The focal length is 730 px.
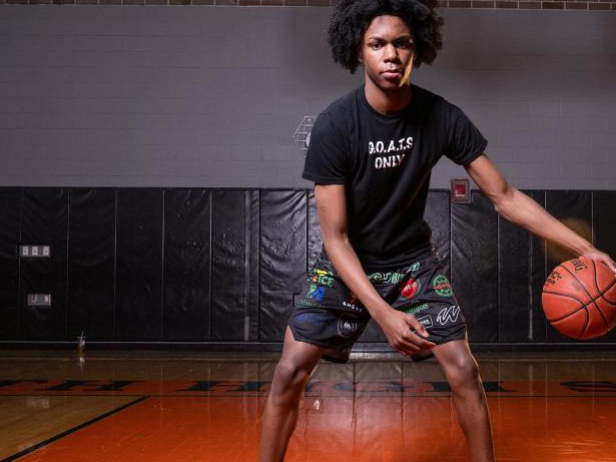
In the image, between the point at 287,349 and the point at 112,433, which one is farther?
the point at 112,433

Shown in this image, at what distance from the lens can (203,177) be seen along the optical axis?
9525 mm

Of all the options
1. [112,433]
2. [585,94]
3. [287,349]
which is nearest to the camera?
[287,349]

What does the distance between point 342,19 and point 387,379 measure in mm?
4390

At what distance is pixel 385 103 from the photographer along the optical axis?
2.35 meters

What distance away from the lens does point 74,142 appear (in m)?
9.72

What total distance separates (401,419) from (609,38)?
6.75 metres

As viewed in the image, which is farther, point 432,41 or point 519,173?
point 519,173

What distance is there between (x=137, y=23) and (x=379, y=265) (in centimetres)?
811

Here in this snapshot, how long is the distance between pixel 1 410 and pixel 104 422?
3.07ft

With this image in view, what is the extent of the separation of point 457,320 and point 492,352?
6.86 m

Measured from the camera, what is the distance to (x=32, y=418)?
470 centimetres

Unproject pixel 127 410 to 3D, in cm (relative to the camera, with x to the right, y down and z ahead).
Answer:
(-116, 117, 494)

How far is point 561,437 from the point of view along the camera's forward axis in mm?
3744

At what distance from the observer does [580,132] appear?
9.02 m

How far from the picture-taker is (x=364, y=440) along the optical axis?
3.77 metres

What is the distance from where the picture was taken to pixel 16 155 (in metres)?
9.78

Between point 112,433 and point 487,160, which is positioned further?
point 112,433

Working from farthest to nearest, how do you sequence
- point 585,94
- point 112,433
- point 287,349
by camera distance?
1. point 585,94
2. point 112,433
3. point 287,349

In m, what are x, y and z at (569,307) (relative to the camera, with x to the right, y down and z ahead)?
(0.88, 0.25, 2.36)

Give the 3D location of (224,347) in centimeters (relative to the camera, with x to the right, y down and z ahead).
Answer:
(-100, 144, 925)

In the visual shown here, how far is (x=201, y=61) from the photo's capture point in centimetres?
959

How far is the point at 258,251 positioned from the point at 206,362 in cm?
173
